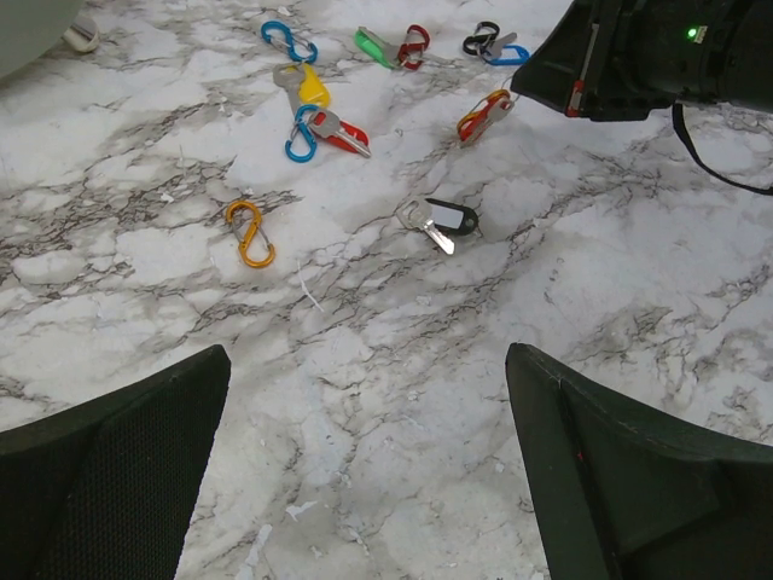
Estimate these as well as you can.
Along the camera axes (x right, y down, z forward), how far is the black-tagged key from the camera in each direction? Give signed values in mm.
47, -56, 351
